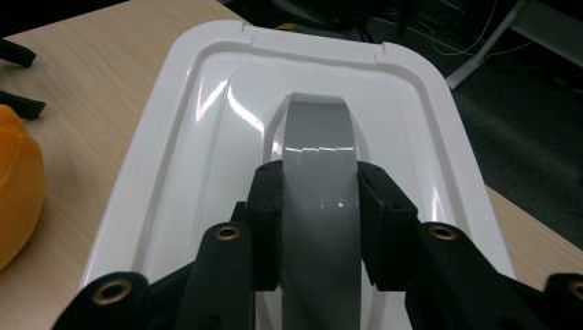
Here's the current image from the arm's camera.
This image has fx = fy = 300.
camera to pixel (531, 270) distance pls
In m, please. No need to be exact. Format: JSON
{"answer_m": 0.3}

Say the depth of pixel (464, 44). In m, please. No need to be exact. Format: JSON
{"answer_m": 1.9}

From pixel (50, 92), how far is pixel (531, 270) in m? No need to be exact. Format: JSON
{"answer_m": 0.6}

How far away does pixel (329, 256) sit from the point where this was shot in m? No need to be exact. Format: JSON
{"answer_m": 0.1}

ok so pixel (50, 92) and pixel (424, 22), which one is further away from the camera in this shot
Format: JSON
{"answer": "pixel (424, 22)"}

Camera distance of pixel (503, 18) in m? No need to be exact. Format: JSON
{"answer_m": 1.5}

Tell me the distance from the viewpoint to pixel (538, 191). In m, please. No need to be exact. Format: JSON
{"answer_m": 1.3}

